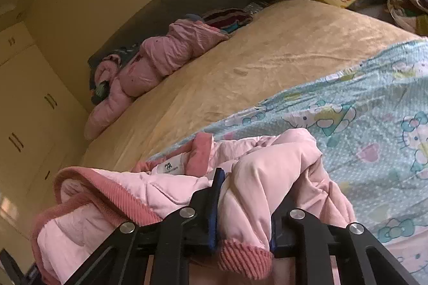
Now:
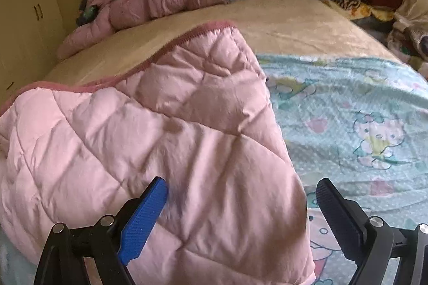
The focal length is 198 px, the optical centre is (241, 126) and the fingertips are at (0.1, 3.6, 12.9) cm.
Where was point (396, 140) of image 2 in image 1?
out of view
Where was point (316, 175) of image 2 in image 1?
[383, 208]
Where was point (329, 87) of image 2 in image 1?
[368, 105]
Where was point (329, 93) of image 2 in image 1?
[369, 111]
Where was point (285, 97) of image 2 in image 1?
[328, 131]
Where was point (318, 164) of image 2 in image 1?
[382, 196]
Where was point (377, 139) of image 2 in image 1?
out of view
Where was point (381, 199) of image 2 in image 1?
out of view
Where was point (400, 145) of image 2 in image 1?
out of view
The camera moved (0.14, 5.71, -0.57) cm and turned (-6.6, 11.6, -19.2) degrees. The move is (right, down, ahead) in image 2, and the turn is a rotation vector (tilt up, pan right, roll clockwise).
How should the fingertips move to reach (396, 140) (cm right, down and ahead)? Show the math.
Same point in image 1: out of view, so can't triangulate
Estimated depth ~ 22.3 cm
Right of the camera ~ 22.4 cm
Down from the camera ~ 1.9 cm
From the fingertips = (right, down, depth) - fingertips = (22.4, 1.9, 22.3) - (0.1, 3.6, 12.9) = (22.3, -1.7, 9.4) cm
Between the fingers? no
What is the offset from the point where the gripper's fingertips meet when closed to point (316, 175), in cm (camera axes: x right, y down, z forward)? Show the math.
Same point in image 1: (383, 208)
Lens distortion: too large to triangulate
Estimated depth ~ 20.8 cm
Right of the camera ~ 8.5 cm
Down from the camera ~ 5.5 cm
From the fingertips = (right, down, depth) - fingertips = (8.5, 5.5, 20.8) - (0.1, 3.6, 12.9) = (8.4, 1.9, 7.9) cm
Between the fingers? no
